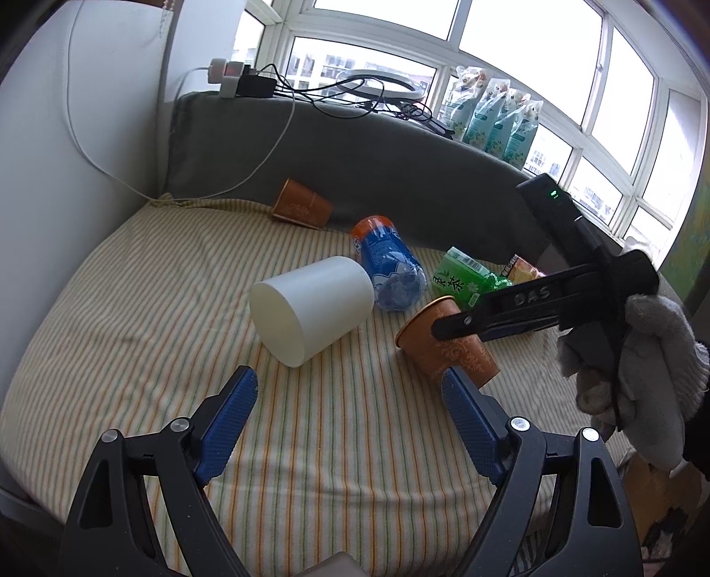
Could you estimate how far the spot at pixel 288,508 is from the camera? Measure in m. 0.134 meters
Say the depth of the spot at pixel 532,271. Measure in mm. 328 millimeters
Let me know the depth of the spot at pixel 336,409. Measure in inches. 8.0 inches
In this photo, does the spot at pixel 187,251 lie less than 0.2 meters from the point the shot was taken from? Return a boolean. false
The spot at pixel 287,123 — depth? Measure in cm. 36.0 centimeters
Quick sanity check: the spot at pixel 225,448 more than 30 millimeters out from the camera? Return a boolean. true
